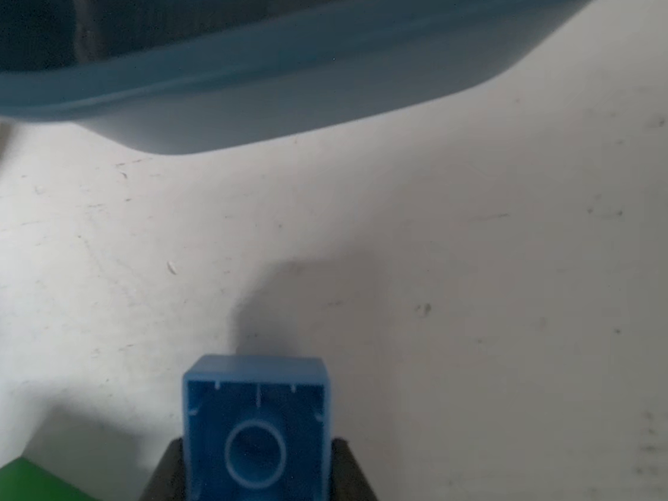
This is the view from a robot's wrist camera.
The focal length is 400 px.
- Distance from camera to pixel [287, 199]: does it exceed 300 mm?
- no
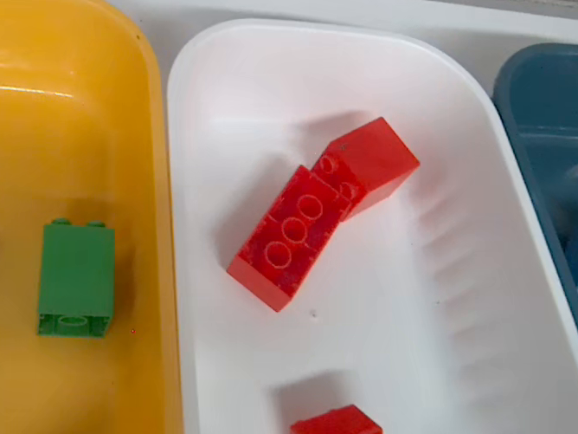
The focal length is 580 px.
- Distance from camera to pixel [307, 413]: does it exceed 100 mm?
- yes
